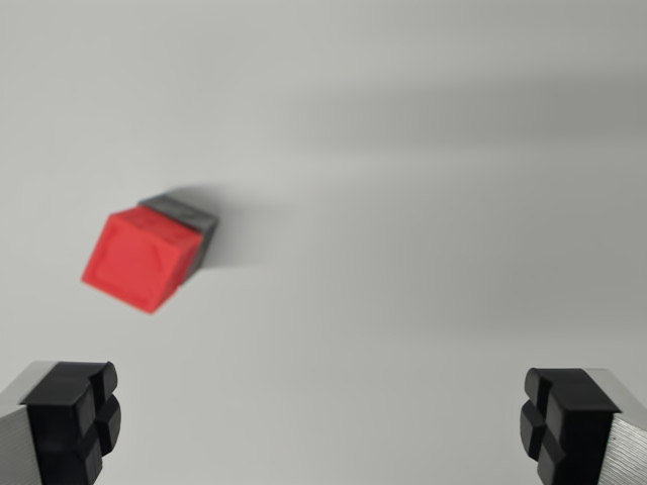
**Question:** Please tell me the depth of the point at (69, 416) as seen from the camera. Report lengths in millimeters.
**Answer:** I'd estimate 90 millimeters.

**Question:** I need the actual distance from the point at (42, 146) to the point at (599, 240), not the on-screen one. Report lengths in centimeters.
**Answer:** About 49.2 centimeters, straight-line.

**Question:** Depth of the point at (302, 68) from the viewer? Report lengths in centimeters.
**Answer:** Looks like 42.9 centimeters.

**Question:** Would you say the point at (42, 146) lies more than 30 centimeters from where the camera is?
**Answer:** Yes

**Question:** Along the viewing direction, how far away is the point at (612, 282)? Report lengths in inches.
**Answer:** Close to 18.0 inches.

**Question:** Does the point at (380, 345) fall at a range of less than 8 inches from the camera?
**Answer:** No

